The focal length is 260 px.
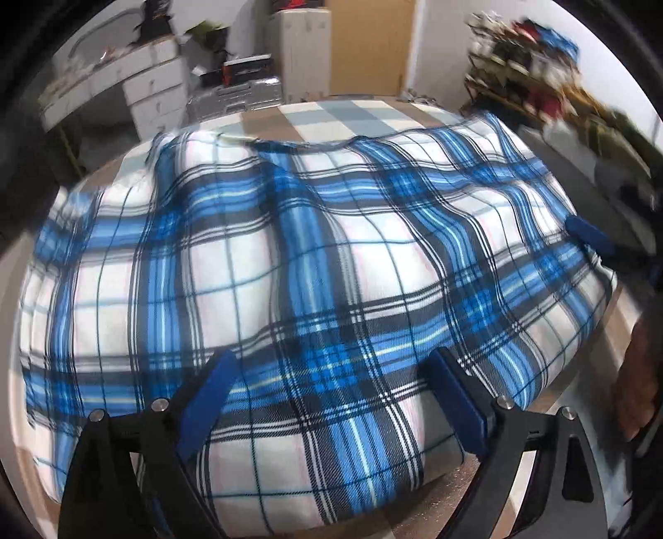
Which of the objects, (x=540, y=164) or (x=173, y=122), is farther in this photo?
(x=173, y=122)

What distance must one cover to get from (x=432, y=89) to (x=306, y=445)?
2303 millimetres

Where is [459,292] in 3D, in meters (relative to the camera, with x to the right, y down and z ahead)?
(0.065, 0.004, 0.124)

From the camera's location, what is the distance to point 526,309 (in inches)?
4.90

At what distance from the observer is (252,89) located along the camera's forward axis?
890mm

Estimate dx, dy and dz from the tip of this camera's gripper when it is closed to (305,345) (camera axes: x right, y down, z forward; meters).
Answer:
(-0.012, -0.011, -0.030)

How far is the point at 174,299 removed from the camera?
0.11m

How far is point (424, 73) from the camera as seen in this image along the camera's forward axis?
149.2cm

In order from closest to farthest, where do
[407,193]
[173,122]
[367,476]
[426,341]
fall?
[367,476], [426,341], [407,193], [173,122]

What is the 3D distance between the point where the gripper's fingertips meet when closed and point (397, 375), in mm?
39

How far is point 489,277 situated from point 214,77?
1.40 m

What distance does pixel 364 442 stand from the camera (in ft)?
0.28

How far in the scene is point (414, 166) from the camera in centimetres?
17.6

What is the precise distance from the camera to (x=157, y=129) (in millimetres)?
1007

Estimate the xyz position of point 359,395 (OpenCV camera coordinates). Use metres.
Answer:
(0.009, 0.044, 0.096)

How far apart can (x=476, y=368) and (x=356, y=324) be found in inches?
2.56

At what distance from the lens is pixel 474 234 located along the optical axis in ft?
0.45

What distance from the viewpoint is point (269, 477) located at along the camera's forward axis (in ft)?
0.25

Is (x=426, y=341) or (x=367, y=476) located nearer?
(x=367, y=476)

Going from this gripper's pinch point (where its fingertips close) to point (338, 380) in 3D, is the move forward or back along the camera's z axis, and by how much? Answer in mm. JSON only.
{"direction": "back", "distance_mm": 33}

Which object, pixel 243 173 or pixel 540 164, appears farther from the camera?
pixel 540 164

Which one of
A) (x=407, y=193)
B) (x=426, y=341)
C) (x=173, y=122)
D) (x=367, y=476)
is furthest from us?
(x=173, y=122)

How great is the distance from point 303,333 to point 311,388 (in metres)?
0.02

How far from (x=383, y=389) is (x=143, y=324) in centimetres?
11.8

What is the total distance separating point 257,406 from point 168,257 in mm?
94

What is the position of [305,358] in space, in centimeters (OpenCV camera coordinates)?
(-1.2, 2.9, 9.9)

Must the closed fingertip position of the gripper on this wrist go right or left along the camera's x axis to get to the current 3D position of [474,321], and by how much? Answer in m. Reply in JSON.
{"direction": "right", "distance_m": 0.073}
